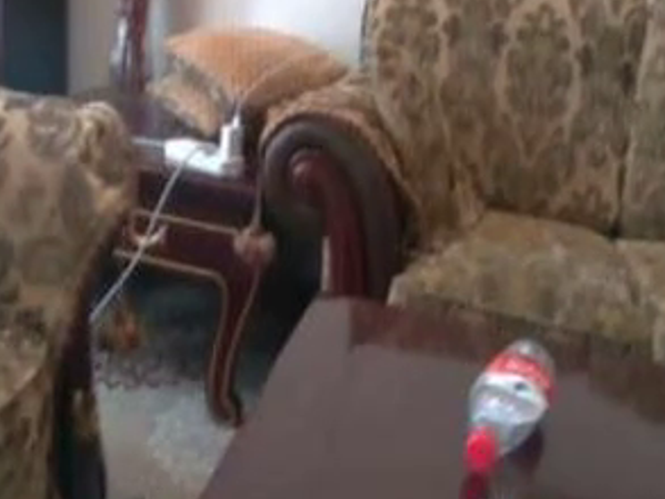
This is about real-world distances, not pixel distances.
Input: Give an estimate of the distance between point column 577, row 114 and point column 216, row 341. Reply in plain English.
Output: 107 cm or so.
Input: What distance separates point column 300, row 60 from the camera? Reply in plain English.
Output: Its depth is about 210 cm.
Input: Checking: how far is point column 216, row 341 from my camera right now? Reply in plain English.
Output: I'd say 178 cm.
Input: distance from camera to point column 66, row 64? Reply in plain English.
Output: Estimated at 268 cm.
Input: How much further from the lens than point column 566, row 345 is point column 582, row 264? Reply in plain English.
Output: by 56 cm
